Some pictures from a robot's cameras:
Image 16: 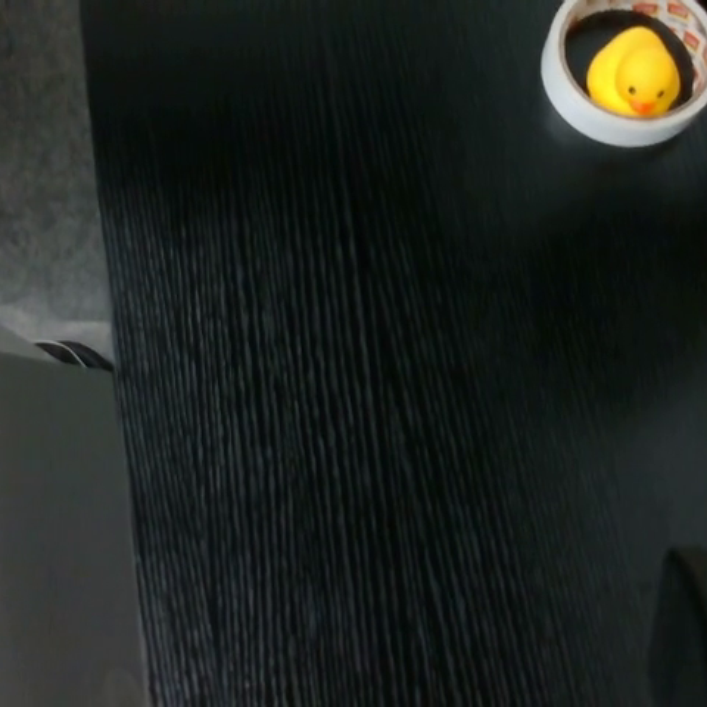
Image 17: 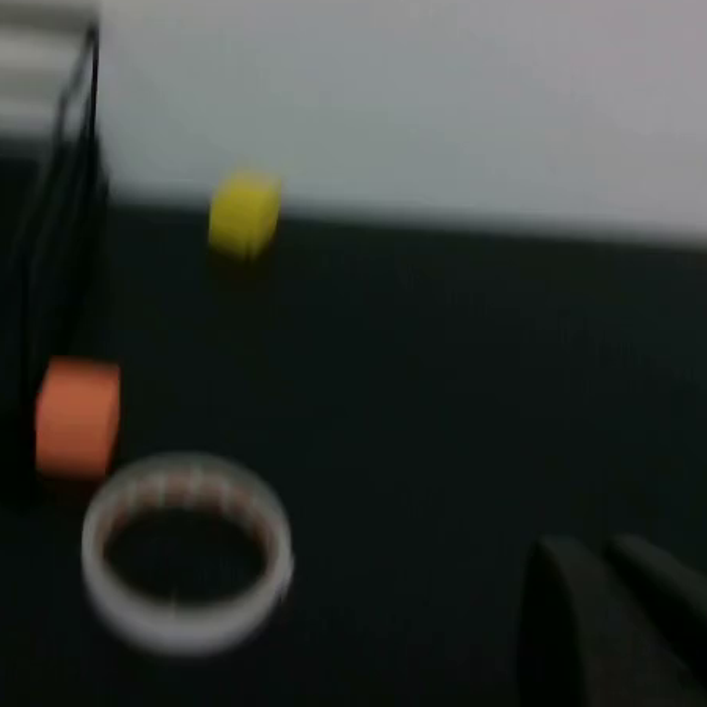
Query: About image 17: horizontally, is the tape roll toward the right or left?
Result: left
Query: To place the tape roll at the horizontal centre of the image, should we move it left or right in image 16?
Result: left
